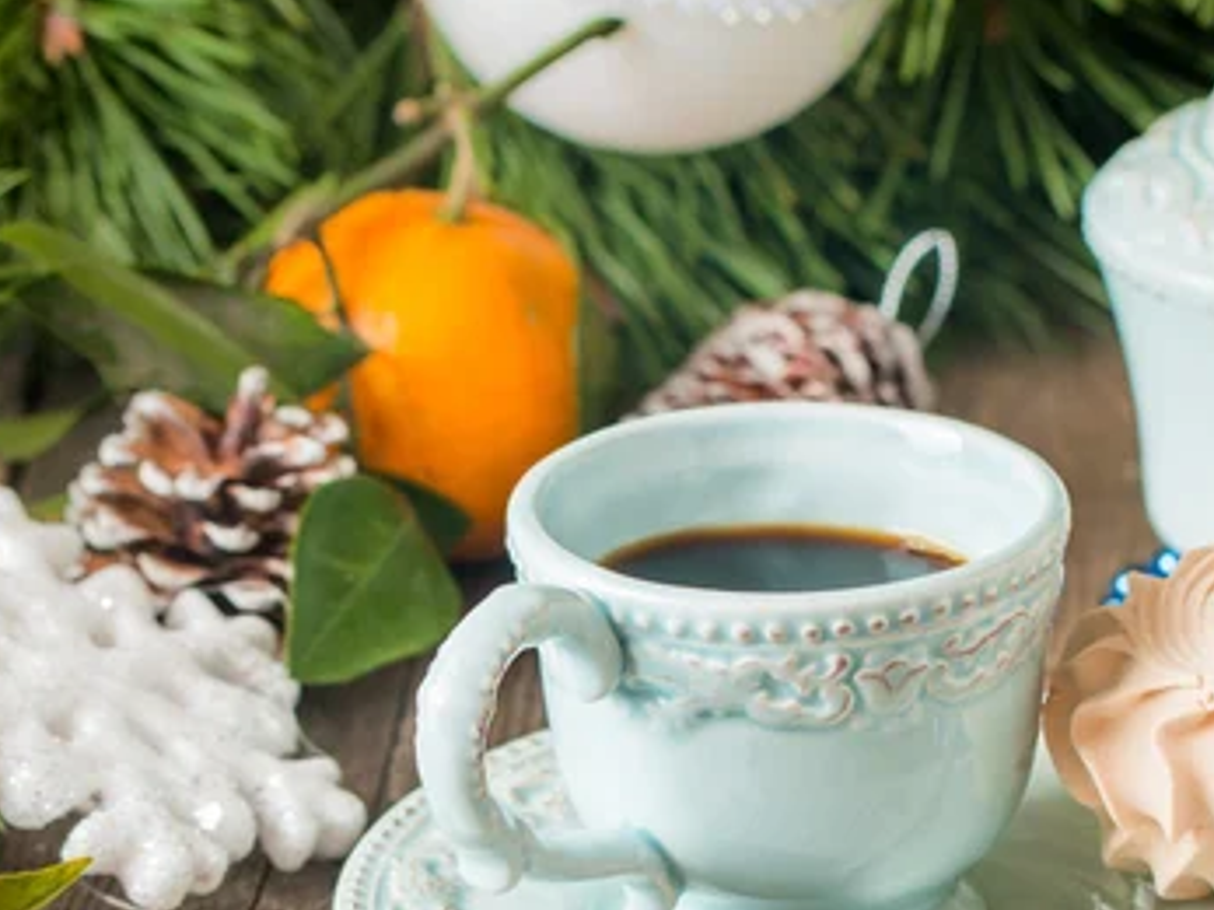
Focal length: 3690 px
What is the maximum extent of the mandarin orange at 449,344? about 7.1 cm
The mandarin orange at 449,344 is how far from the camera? about 69.1 cm
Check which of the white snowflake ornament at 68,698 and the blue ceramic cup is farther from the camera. the white snowflake ornament
